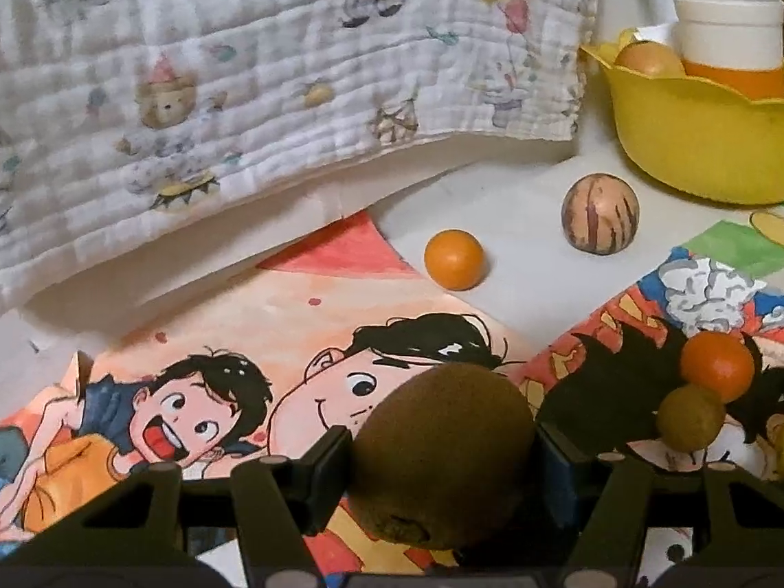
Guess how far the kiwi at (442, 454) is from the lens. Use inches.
5.1
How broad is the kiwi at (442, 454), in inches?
1.9
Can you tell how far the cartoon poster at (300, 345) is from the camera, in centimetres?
26.4
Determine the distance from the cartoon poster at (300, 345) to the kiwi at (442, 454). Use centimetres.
15.5
